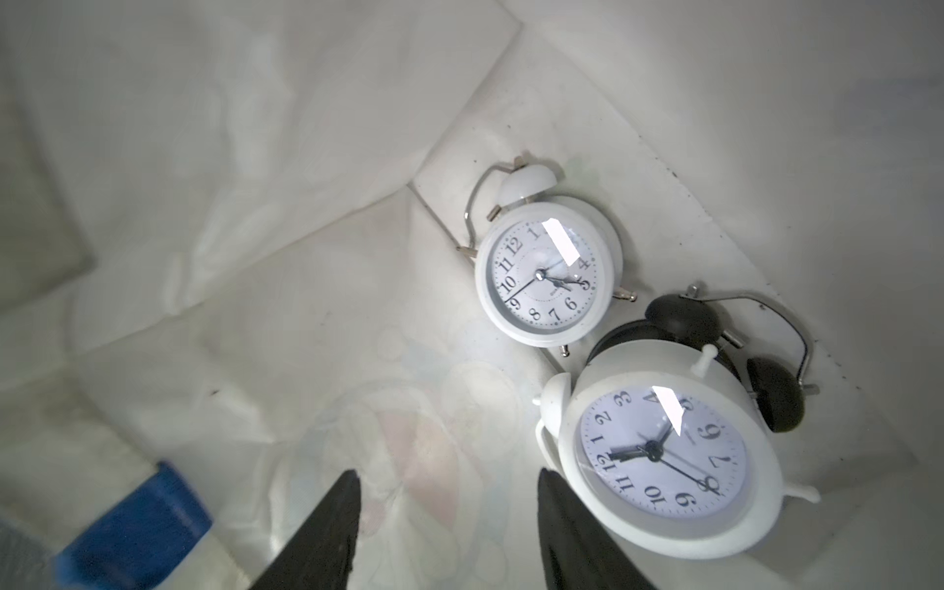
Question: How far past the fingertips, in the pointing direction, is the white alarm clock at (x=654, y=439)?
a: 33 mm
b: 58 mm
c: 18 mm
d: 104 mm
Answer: b

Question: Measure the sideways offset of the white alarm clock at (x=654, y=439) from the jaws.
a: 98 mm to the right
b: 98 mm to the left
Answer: a

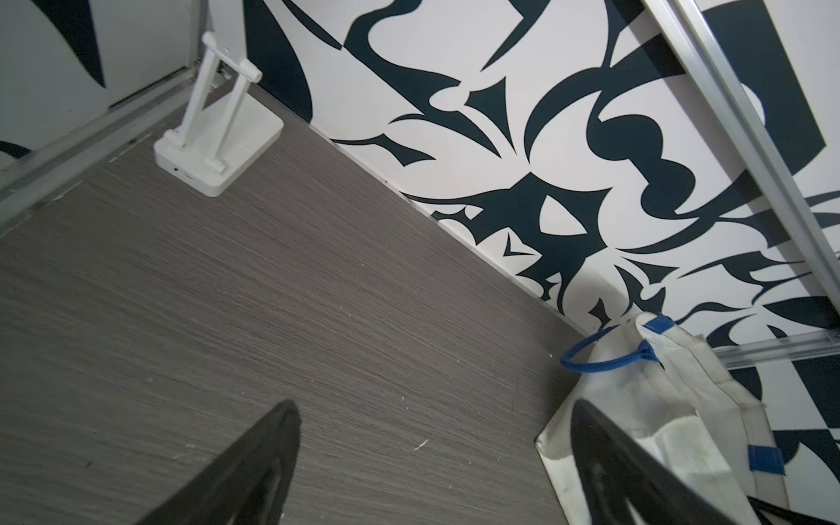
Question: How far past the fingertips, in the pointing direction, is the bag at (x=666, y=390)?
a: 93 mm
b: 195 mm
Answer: b

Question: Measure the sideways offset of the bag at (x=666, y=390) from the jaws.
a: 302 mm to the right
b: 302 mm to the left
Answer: a

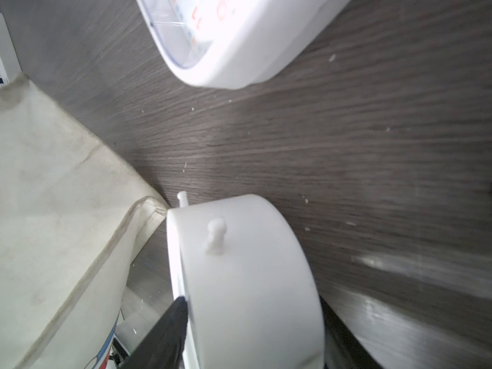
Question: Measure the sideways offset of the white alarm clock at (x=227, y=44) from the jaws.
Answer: 8 mm to the left

